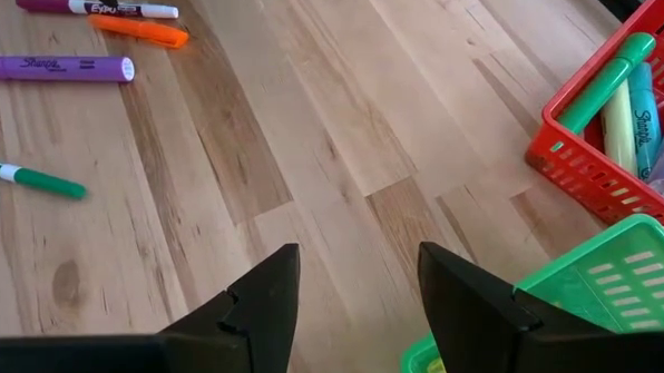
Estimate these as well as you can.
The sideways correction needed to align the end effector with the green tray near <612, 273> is 15.4cm to the right.
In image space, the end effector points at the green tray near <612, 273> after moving down.
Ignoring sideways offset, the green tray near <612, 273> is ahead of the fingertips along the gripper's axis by 8.4cm.
